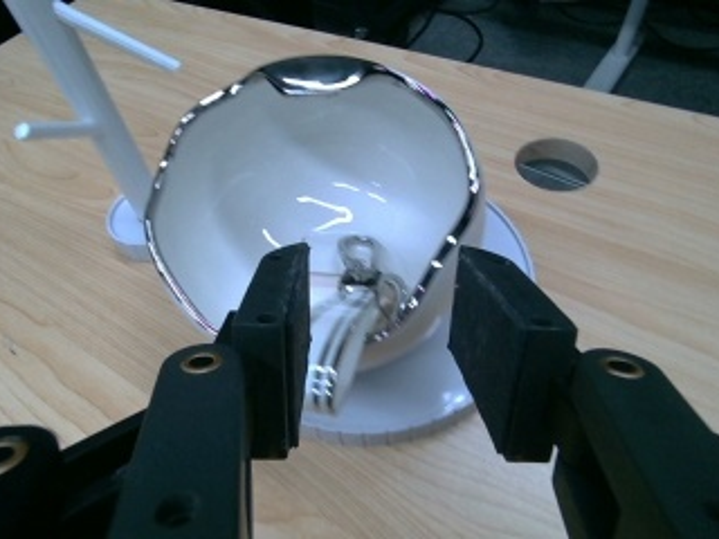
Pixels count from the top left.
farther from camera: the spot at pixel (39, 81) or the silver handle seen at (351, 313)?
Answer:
The spot at pixel (39, 81)
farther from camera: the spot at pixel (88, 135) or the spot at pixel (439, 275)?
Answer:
The spot at pixel (88, 135)
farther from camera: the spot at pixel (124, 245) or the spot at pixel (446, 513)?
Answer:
The spot at pixel (124, 245)
